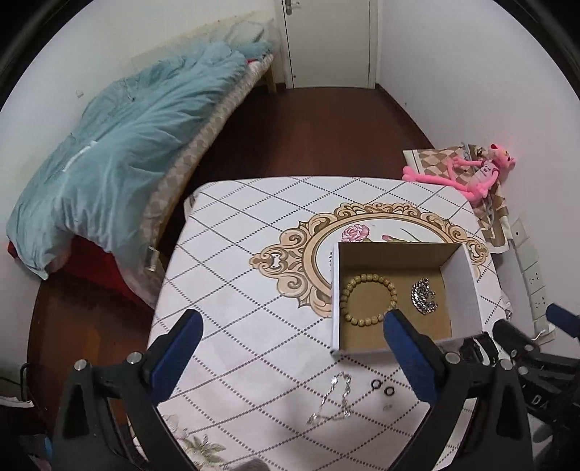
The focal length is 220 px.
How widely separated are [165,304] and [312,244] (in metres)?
0.25

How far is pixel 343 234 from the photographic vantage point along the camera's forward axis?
34.4 cm

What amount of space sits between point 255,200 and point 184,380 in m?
0.32

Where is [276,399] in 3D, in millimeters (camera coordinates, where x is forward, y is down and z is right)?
(225, 187, -18)

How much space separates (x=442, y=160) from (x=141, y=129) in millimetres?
1065

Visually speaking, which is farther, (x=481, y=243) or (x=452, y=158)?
(x=452, y=158)

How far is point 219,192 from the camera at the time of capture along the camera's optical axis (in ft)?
1.40

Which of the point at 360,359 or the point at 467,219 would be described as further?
the point at 467,219

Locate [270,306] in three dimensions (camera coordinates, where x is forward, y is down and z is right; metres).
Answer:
(0.293, 0.081, -0.029)

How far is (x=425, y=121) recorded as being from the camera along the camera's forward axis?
1.09 metres

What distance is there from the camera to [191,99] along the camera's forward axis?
0.55m

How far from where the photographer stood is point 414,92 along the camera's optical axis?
110.4 cm

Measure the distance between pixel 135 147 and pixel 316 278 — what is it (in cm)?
46.5

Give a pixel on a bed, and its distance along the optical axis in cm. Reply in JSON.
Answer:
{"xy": [120, 152], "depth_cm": 33.5}

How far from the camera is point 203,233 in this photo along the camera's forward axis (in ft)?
1.22

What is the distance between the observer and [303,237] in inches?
13.72

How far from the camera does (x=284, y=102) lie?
170.1 cm

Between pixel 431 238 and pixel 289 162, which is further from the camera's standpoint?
pixel 289 162
